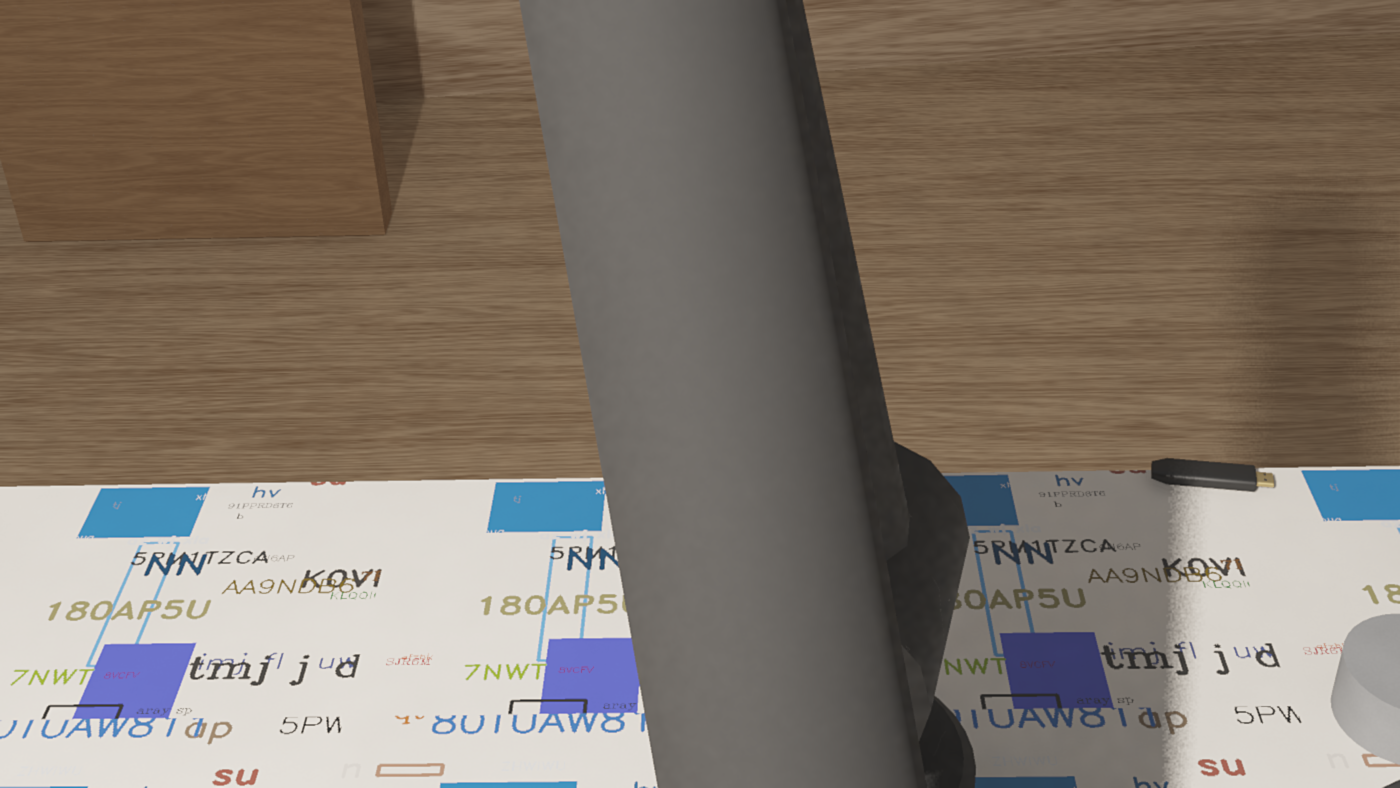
- Where along the depth axis is the plug at (1209,474), counting from the camera in inches? No need to be exact. Leave out the unit.
= 27
- Who's closer to the camera, point (625,361) or point (1013,527)?
= point (625,361)
- From this vantage point, how far off is point (460,494) in inches? No need to be exact. Leave out the unit.
= 28
- Camera distance of point (637,711) in inches? No need to be exact. Leave out the unit.
= 24
- Work out how far point (1340,665) is from the camera's viewpoint. Report lengths in inches. No need to be exact. Leave out the unit.
= 23
- Please report the distance between the lens and point (599,712). Report lengths in inches. No need to be exact. Leave out the unit.
= 24
- What's the camera's distance to point (944,567) in inches? No need to be exact. Leave out the unit.
= 19
